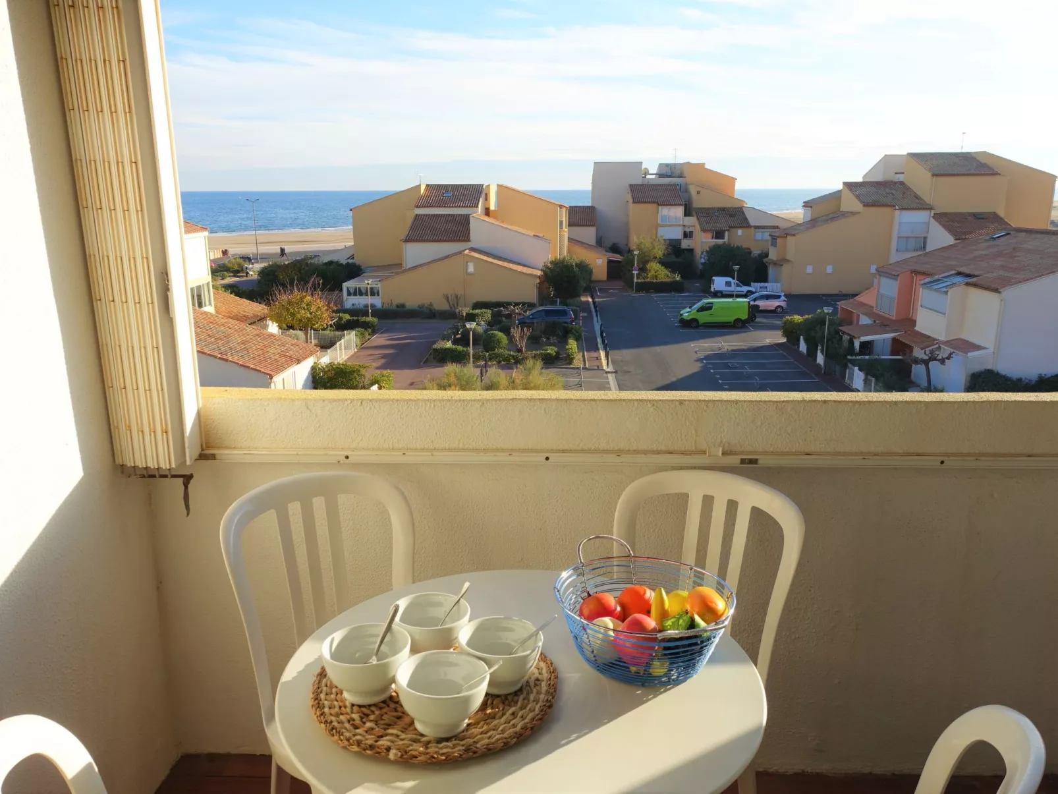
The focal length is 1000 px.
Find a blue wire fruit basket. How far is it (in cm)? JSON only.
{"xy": [628, 645], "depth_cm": 155.1}
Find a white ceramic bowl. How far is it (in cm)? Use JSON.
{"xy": [440, 690], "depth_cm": 148.1}
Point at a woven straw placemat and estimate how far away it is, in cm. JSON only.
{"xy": [420, 748], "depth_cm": 142.2}
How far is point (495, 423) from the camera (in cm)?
227.4
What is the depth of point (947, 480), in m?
2.257
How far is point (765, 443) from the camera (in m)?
2.247
